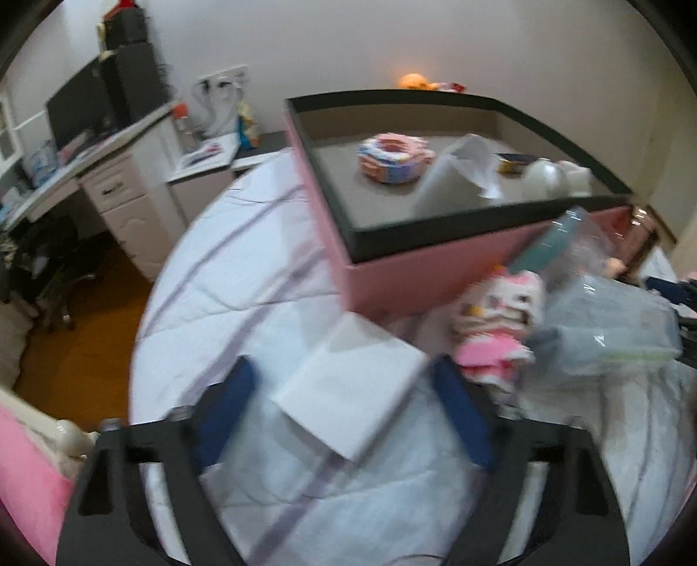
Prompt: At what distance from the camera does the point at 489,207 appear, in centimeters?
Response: 9.0 centimeters.

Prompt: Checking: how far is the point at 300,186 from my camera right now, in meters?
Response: 0.208 meters.

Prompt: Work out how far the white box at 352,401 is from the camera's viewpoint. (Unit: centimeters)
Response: 8.7 centimeters.

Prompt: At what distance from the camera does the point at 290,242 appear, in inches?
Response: 6.5 inches.

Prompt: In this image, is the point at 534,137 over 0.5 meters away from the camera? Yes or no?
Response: No.

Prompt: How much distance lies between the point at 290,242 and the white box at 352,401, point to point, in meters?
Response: 0.109 meters.

